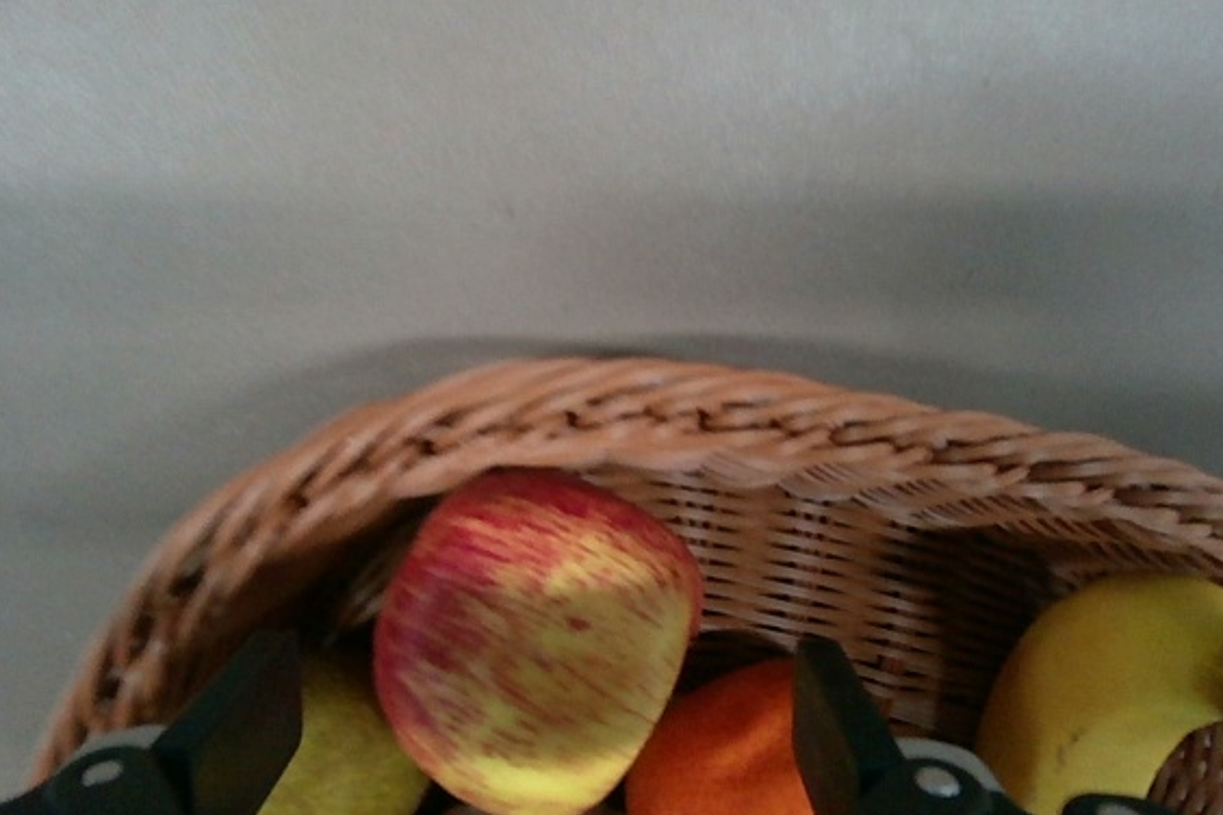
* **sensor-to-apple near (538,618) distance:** 6 inches
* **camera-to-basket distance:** 10 inches
